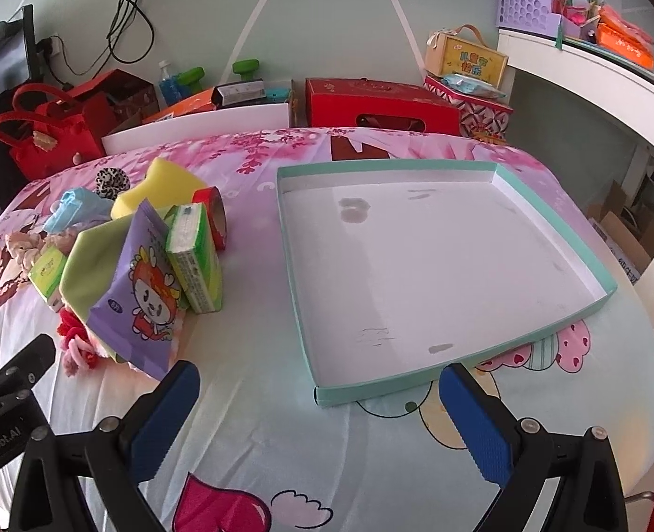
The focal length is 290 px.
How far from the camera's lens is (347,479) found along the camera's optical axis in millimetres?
118

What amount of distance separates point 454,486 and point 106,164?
0.637 m

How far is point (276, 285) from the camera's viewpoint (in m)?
0.210

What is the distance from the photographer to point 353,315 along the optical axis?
191 millimetres

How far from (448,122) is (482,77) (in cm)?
26.4

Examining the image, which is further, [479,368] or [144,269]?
[479,368]

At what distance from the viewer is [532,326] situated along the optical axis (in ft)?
0.590

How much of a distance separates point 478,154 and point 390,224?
0.930 feet

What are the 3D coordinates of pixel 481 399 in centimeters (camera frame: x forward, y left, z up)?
(7.8, -5.1, -4.3)

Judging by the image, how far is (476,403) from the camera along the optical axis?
0.076 metres

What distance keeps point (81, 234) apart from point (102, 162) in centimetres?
43.8

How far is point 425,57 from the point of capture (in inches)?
25.00

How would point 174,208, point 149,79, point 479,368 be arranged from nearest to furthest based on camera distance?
point 479,368, point 174,208, point 149,79

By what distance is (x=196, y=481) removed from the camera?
0.110m

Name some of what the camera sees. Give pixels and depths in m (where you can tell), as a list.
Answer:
- purple packet (142, 294): 0.130 m
- white shelf (593, 70)
- red tape roll (213, 209)

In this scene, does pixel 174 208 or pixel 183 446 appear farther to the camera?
pixel 174 208

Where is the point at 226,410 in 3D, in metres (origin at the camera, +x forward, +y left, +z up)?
(0.143, 0.057, -0.082)

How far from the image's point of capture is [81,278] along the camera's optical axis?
4.89 inches
